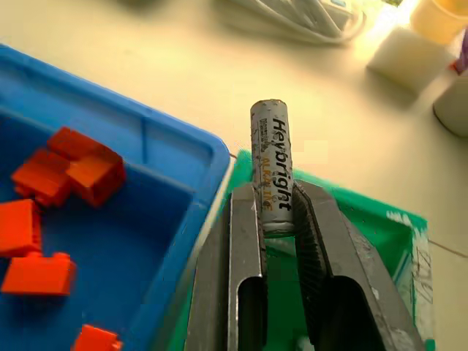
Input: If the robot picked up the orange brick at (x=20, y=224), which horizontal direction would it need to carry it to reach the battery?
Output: right
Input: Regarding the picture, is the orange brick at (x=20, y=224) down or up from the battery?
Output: down
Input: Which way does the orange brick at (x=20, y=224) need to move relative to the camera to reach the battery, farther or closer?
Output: closer
